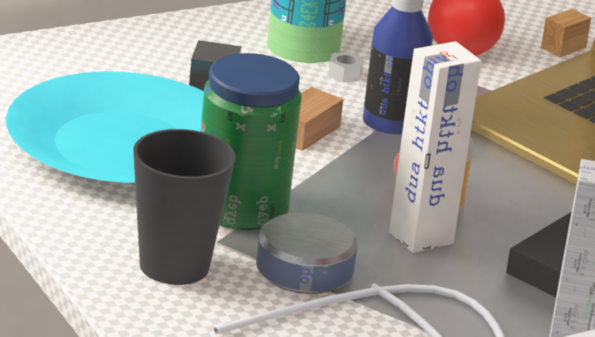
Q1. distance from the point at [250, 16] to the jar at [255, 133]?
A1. About 0.46 meters.

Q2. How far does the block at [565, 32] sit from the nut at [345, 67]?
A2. About 0.25 meters.

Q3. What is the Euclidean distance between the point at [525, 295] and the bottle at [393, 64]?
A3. About 0.31 meters.

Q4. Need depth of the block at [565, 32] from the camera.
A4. About 2.45 meters.

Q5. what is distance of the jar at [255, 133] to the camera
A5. About 2.03 meters.

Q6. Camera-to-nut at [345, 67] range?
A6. About 2.35 meters.

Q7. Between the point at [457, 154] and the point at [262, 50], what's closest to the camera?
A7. The point at [457, 154].

